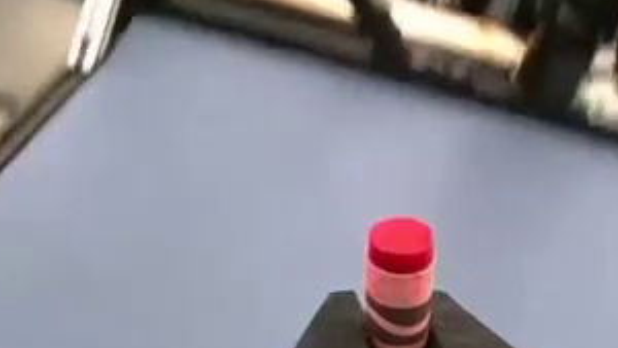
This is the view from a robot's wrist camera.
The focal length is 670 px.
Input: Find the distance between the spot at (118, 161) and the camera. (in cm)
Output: 42.3 cm
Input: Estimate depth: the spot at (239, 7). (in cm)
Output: 60.3 cm
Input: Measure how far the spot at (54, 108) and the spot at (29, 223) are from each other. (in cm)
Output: 11.3 cm
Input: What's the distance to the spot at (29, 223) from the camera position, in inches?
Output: 14.4 in
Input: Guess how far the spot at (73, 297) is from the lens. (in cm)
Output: 33.2 cm
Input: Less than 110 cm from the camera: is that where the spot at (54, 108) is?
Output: yep
